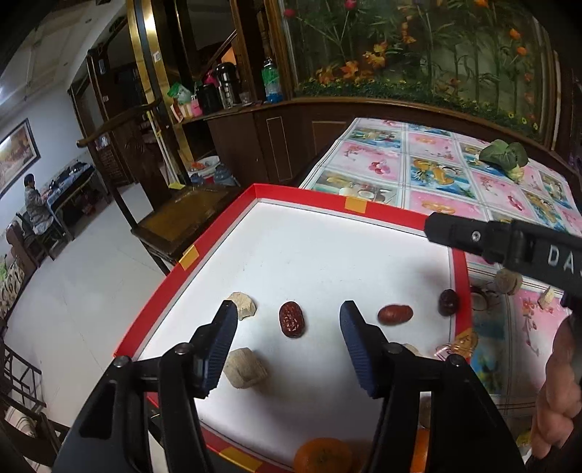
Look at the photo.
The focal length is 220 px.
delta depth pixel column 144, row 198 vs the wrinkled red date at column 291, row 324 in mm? Looks like 2165 mm.
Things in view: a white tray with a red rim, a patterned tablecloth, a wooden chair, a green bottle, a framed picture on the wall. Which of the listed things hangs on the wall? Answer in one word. Picture
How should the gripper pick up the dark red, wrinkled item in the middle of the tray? Close the jaws gently around its sides and lift it straight up so it isn't crushed.
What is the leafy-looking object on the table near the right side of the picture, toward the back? It is a green vegetable that looks like broccoli or something similar.
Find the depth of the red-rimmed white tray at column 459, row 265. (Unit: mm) Close to 174 mm.
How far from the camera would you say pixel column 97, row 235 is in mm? Looks like 1938 mm.
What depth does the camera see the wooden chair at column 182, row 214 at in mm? 862 mm or so.
